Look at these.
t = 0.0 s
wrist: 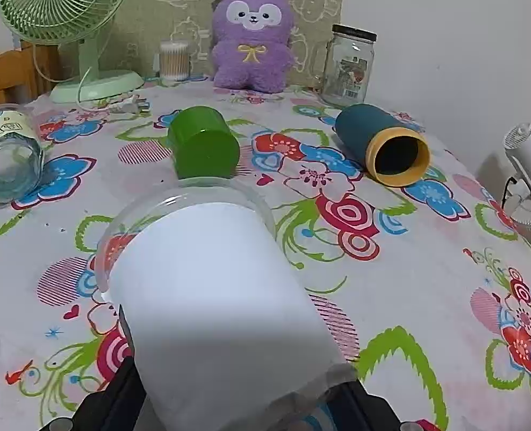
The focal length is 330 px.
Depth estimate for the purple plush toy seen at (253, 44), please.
roughly 49.3 cm
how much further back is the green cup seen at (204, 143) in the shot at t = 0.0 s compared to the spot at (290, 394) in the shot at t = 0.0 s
roughly 17.0 cm
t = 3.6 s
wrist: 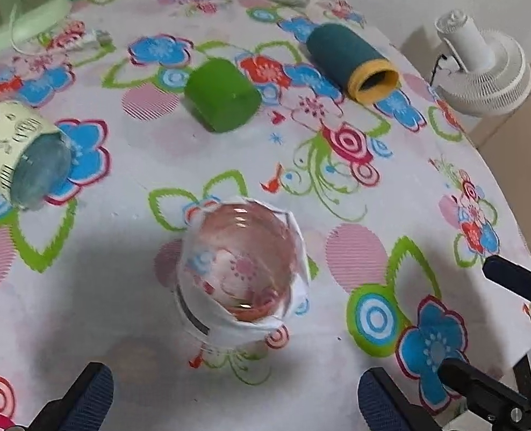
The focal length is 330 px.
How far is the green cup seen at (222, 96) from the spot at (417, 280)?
roughly 21.7 cm
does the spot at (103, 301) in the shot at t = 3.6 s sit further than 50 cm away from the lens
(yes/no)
no
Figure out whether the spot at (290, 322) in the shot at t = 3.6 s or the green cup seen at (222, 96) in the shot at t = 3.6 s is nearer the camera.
the spot at (290, 322) in the shot at t = 3.6 s
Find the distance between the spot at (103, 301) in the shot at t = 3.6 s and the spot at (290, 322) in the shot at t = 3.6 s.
roughly 12.6 cm
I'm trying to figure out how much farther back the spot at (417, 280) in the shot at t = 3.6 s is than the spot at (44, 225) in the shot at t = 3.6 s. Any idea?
roughly 4.9 cm
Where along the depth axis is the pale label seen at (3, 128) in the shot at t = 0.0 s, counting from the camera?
roughly 19.3 cm
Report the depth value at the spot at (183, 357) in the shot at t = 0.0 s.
roughly 7.4 cm
